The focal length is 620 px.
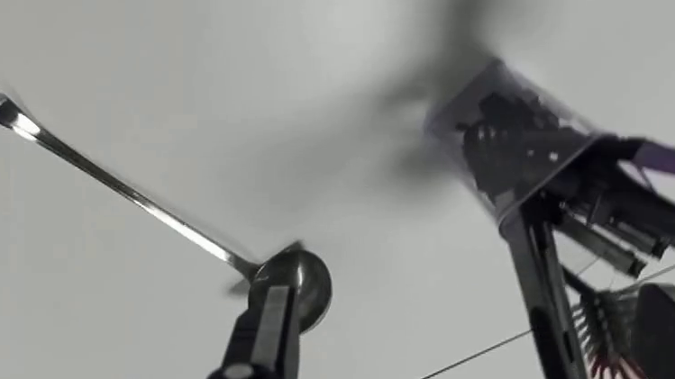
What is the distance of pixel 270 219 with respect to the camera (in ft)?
1.91

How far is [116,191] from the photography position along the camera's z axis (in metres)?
0.53

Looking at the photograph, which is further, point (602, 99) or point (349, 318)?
point (349, 318)

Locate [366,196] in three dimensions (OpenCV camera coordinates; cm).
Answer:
(2.8, 0.8, 60.0)

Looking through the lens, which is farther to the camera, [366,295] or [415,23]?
[366,295]

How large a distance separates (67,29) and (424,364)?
1.764ft

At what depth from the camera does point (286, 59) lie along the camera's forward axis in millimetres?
510

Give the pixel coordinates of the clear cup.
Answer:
[469, 107]

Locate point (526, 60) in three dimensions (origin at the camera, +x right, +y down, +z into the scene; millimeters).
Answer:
(173, -117, 570)

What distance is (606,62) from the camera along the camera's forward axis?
595 millimetres

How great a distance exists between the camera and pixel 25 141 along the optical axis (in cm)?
48.8

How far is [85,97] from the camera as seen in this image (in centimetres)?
48.3

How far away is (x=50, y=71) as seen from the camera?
46.8 cm

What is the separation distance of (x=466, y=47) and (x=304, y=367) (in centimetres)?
39.2

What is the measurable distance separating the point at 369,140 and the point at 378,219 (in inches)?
3.51

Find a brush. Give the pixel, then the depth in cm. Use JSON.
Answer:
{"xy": [608, 346], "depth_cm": 43.0}

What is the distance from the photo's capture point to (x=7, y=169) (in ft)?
1.63

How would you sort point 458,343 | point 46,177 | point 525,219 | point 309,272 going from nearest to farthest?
point 525,219 < point 46,177 < point 309,272 < point 458,343

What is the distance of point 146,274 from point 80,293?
0.201 ft
